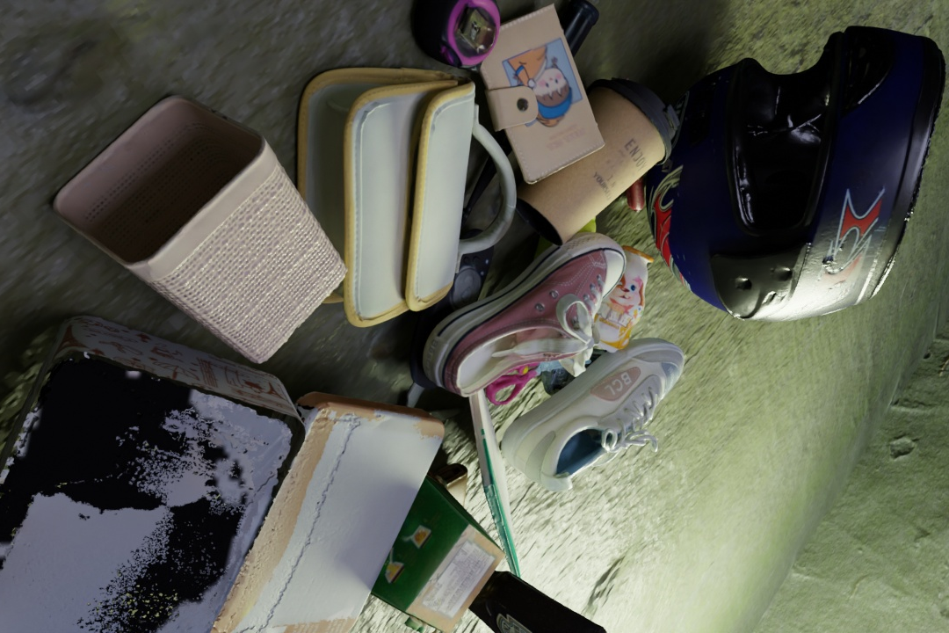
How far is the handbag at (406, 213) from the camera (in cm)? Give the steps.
Edge pixels: (372, 68), (372, 326)
True size across the view ≈ 18.1 cm
Apparent size = 326 − 68 = 258 px
Focal length ≈ 810 px
Distance from the camera = focal length × true size ÷ apparent size = 810 × 18.1 ÷ 258 = 56.8 cm
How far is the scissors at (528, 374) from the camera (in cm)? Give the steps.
Edge pixels: (484, 393), (566, 370)
True size across the view ≈ 8.5 cm
Apparent size = √((566 − 484)² + (393 − 370)²) = 85 px
Distance from the camera = focal length × true size ÷ apparent size = 810 × 8.5 ÷ 85 = 81.0 cm
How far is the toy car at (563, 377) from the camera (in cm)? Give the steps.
Edge pixels: (541, 380), (607, 352)
True size across the view ≈ 7.9 cm
Apparent size = √((607 − 541)² + (380 − 352)²) = 72 px
Distance from the camera = focal length × true size ÷ apparent size = 810 × 7.9 ÷ 72 = 88.9 cm
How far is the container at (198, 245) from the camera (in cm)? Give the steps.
Edge pixels: (114, 140), (326, 300)
True size across the view ≈ 14.5 cm
Apparent size = √((326 − 114)² + (300 − 140)²) = 266 px
Distance from the camera = focal length × true size ÷ apparent size = 810 × 14.5 ÷ 266 = 44.2 cm
